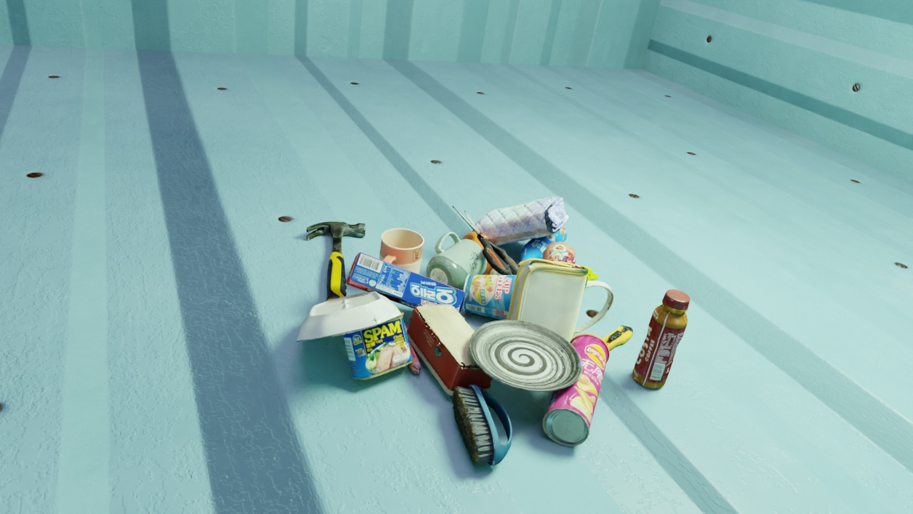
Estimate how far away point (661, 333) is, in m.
1.06
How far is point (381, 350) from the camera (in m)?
1.01
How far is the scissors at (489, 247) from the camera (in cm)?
131.8
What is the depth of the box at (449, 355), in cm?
107.1
